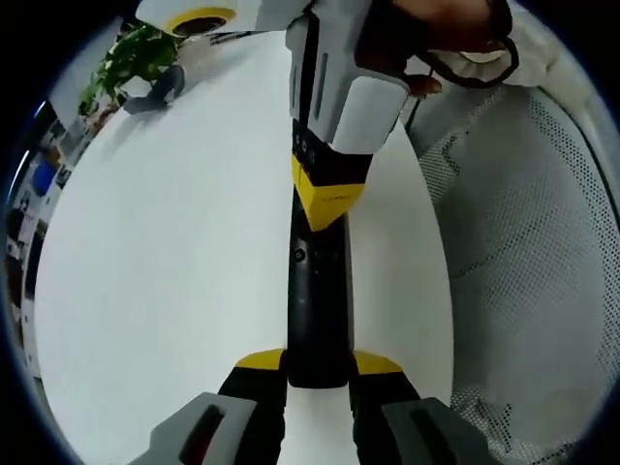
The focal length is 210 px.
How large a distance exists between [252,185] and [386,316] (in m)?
0.156

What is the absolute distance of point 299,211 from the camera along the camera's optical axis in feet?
0.482

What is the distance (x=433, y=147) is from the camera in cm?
18.0

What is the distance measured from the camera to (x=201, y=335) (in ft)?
0.421

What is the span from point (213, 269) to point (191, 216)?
0.063 meters

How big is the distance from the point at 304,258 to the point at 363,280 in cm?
4.4

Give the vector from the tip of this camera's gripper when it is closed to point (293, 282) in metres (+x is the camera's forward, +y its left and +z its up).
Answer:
(0.008, 0.014, 0.027)

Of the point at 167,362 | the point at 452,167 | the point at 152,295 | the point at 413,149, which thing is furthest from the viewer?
the point at 413,149

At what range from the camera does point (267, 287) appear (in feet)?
0.467

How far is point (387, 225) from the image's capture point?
15.6 cm

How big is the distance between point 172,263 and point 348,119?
177 mm

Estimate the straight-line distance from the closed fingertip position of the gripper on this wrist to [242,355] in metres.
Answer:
0.058

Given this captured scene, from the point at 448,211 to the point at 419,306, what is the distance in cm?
10.9

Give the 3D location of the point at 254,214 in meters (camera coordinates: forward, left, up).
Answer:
(0.164, 0.054, 0.027)

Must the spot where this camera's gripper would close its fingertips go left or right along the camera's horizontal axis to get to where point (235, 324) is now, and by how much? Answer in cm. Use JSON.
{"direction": "left", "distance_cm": 5.7}

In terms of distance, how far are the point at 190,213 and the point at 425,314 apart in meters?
0.220

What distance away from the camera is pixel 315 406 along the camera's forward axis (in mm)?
110

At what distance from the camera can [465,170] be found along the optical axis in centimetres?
15.0

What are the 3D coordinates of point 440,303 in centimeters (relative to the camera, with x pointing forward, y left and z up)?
(13.1, -9.2, -4.3)

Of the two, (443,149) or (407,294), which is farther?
(443,149)

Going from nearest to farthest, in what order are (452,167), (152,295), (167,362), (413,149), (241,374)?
(241,374), (167,362), (152,295), (452,167), (413,149)

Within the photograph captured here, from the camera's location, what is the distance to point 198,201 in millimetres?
172

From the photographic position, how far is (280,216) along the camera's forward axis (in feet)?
0.533

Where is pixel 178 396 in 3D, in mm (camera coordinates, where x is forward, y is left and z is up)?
(107, 118, -126)

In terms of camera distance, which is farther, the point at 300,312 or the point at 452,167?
the point at 452,167

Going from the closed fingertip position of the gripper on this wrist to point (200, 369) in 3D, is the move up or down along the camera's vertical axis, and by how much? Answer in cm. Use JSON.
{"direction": "down", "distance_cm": 4.4}
